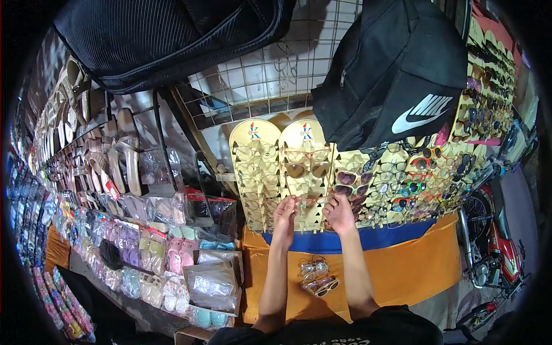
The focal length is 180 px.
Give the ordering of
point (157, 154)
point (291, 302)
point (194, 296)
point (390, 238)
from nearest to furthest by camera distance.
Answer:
point (157, 154)
point (194, 296)
point (291, 302)
point (390, 238)

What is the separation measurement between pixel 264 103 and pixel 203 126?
0.184 m

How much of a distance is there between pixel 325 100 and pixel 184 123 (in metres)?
0.373

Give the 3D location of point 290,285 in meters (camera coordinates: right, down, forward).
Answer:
(0.048, 0.529, 0.723)

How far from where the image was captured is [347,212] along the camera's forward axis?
477 millimetres

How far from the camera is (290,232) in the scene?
0.472 metres

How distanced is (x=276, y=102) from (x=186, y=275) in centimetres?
78.1

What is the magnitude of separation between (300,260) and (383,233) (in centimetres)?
45.1

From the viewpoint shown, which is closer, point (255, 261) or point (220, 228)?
point (220, 228)

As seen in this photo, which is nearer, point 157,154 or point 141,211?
point 157,154

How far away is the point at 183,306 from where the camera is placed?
0.635m

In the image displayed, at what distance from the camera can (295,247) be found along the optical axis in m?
0.789

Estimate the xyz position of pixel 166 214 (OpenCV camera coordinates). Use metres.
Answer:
(-0.445, 0.157, 0.574)

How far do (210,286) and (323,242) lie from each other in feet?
1.797

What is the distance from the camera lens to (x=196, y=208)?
2.322 ft

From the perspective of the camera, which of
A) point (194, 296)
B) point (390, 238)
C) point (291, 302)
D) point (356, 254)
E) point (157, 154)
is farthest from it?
point (390, 238)

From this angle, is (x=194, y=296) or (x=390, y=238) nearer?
(x=194, y=296)

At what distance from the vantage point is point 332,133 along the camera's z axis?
422 mm

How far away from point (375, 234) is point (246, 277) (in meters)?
0.680

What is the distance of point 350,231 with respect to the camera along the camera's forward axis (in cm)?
45.5

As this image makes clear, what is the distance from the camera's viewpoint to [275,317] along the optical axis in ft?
1.105

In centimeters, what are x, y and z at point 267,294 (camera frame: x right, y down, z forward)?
(-3.5, 31.7, 38.9)

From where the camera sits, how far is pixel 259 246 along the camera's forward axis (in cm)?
77.2
